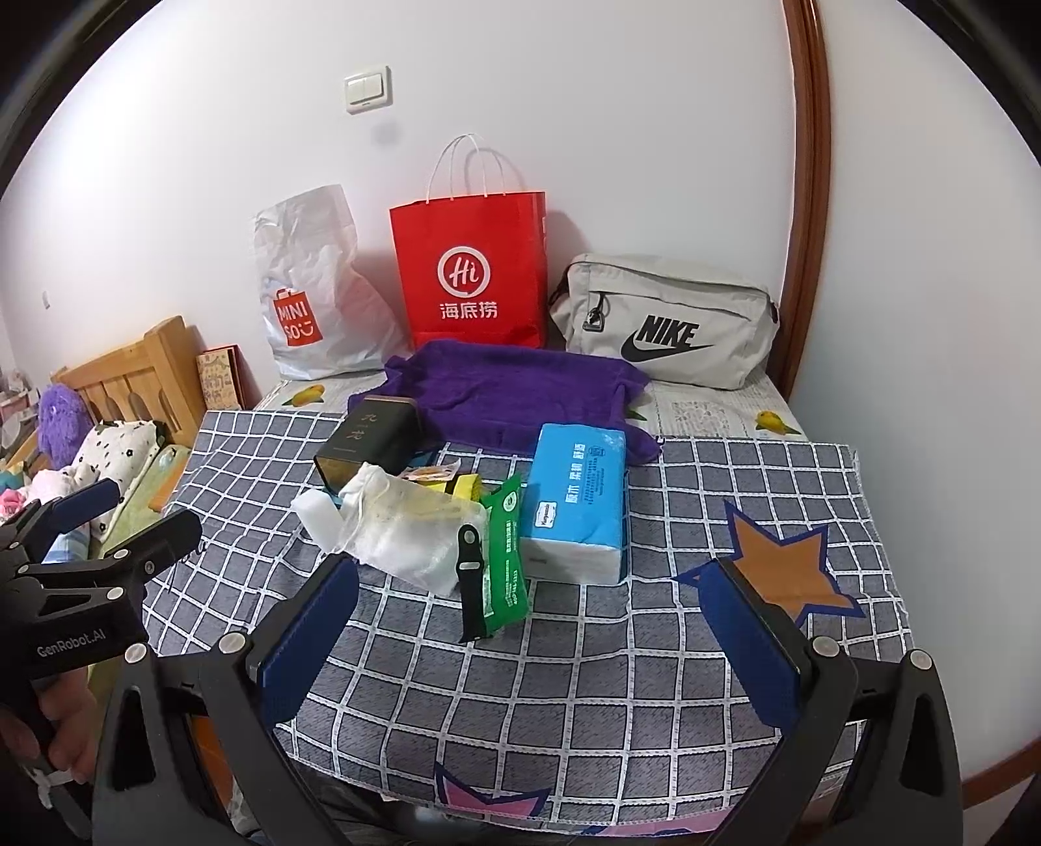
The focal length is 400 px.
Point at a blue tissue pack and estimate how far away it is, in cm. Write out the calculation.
Pixel: (576, 483)
Opposite edges: (522, 503), (622, 505)
Size in the image = sqrt((622 - 522)^2 + (505 - 503)^2) = 100 px
True size: about 8.5 cm
Distance from the camera = focal length * true size / size in the image = 400 * 8.5 / 100 = 34.0 cm
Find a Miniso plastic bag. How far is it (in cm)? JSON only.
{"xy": [326, 321], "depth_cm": 55.6}
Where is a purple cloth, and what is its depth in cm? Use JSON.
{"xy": [479, 395], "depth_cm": 57.3}
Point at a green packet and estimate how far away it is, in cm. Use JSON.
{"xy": [504, 591], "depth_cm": 28.0}
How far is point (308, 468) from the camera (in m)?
0.455
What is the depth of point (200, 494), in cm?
40.8
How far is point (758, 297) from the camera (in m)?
0.544
